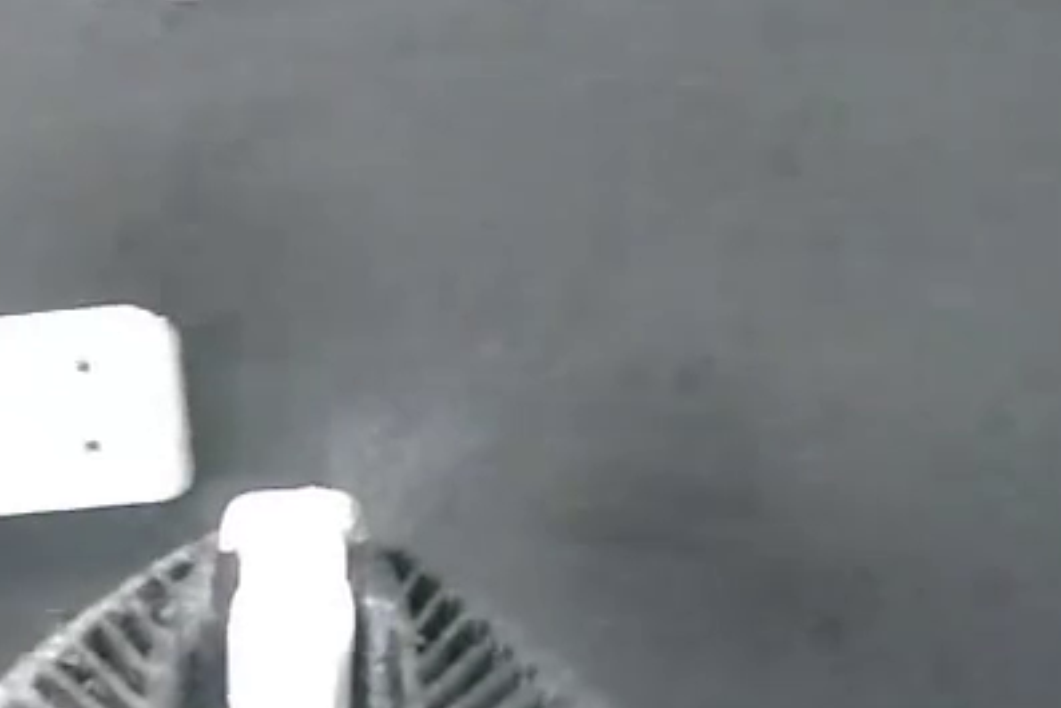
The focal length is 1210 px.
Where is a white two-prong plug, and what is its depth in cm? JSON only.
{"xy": [289, 623], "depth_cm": 11.7}
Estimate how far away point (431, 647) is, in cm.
11.2
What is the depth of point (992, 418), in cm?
19.0
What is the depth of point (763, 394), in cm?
19.3
